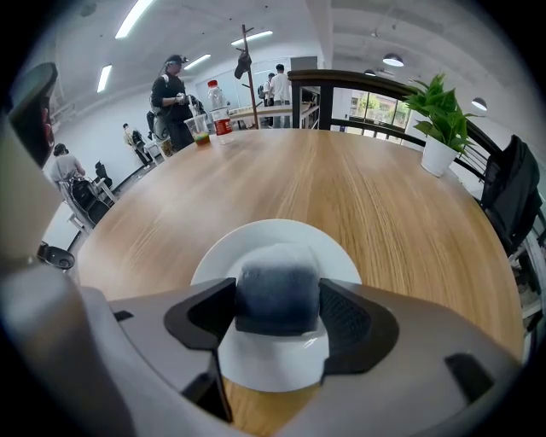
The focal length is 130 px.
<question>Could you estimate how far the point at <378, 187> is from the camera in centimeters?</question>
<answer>Around 19.0 centimeters.</answer>
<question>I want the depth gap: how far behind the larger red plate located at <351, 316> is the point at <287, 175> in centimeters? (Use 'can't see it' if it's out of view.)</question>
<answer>can't see it</answer>
